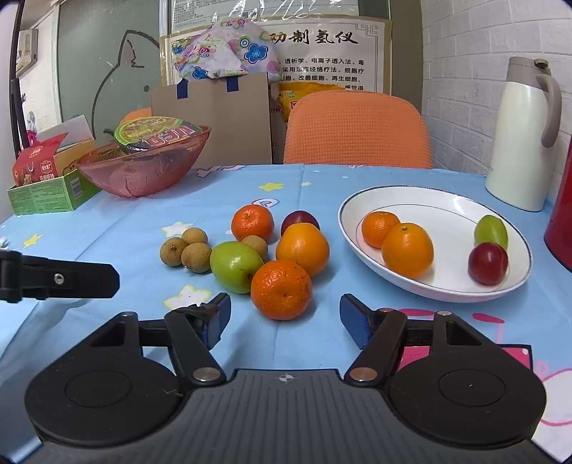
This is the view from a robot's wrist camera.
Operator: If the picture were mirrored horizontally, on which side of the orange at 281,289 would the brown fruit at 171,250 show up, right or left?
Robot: right
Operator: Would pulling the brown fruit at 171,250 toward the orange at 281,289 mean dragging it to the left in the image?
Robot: no
